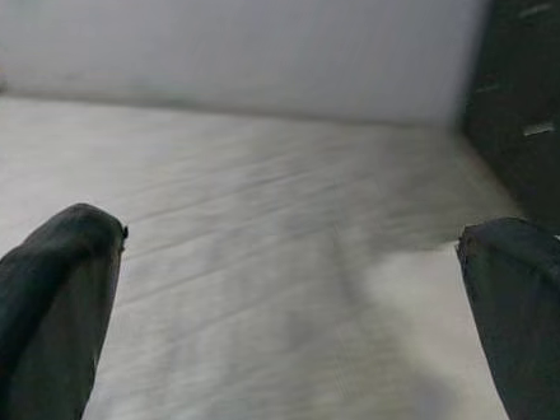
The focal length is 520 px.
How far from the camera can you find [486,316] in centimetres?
9.6

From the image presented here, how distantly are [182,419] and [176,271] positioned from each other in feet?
0.859

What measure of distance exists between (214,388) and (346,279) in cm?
28.8

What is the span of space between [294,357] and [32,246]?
599mm

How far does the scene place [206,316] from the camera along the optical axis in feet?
2.270

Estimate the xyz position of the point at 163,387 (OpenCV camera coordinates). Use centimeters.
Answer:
(-13.3, 20.2, 58.2)

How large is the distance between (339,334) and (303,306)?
67 millimetres

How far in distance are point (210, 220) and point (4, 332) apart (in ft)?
2.784

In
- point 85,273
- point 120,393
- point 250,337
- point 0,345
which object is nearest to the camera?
point 0,345

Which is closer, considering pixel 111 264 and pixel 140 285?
pixel 111 264

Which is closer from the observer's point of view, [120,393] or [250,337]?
[120,393]

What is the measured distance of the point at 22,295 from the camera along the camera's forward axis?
0.064 metres

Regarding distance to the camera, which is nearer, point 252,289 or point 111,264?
point 111,264

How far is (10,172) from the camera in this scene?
39.35 inches

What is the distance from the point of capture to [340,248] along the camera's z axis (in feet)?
2.831

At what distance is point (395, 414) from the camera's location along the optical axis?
0.585 metres

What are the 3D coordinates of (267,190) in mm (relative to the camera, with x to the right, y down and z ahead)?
(-25, -39, 1021)

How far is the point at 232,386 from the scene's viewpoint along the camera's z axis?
0.592 m

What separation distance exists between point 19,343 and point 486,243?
7.7 cm

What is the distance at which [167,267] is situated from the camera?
0.776m

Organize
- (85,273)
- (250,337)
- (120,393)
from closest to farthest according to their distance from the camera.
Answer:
(85,273) → (120,393) → (250,337)

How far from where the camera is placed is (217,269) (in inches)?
30.87

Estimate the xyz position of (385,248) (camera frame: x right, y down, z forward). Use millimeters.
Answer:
(174, 64, 874)
